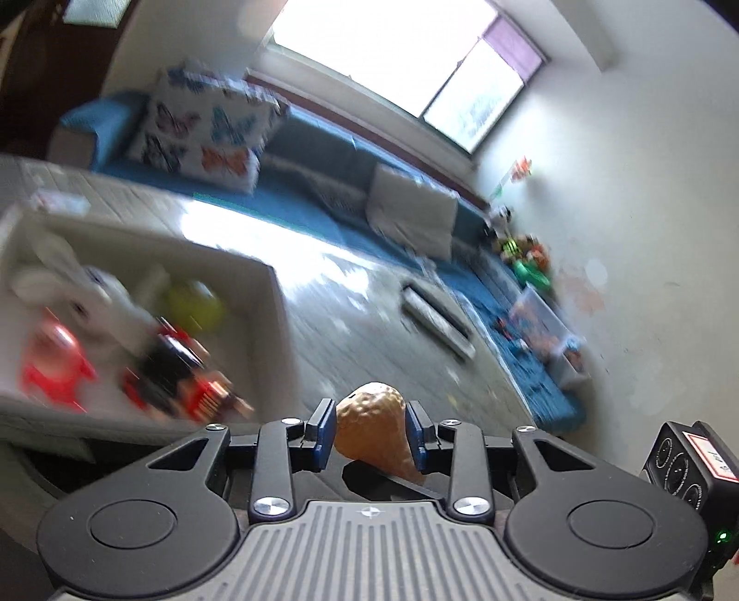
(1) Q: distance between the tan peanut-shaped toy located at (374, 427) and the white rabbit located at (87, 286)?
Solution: 9.6 in
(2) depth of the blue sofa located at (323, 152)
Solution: 65.9 in
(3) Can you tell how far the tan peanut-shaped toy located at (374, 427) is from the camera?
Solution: 6.0 in
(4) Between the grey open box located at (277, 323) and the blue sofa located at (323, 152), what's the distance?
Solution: 65.7 in
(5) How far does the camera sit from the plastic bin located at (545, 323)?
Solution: 68.9 in
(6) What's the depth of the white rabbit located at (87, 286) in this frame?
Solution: 7.9 in
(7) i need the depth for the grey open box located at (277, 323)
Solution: 11.7 in
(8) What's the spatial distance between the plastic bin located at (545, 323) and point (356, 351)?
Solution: 64.8 in
